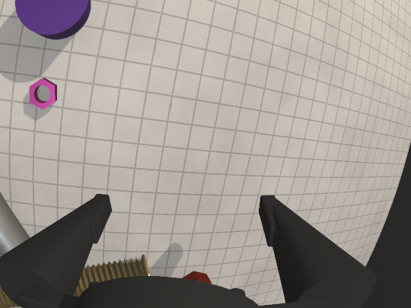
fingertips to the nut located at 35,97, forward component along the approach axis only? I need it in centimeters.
0.8 cm along the approach axis.
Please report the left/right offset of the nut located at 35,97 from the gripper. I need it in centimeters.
From here, 7.0 cm left.
